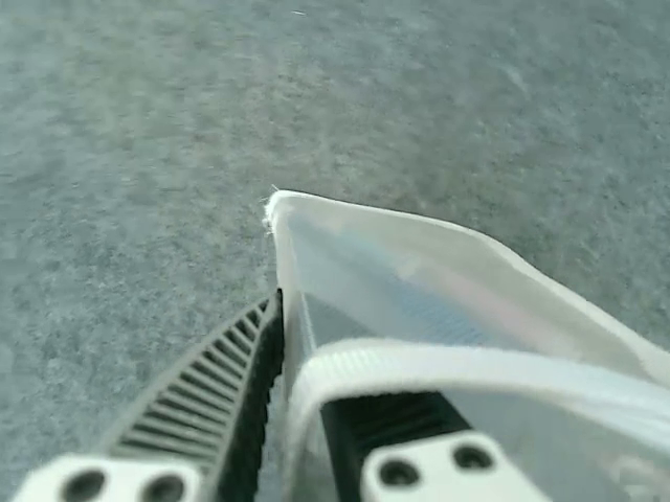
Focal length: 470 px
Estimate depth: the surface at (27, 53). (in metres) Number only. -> 0.273
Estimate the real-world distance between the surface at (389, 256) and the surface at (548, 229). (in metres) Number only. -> 0.103
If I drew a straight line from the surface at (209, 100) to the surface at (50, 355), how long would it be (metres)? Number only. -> 0.165
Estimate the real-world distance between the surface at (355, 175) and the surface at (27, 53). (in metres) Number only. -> 0.202
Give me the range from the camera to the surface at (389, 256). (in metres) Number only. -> 0.260
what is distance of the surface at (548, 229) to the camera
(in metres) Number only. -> 0.285
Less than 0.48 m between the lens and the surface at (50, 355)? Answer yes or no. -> yes
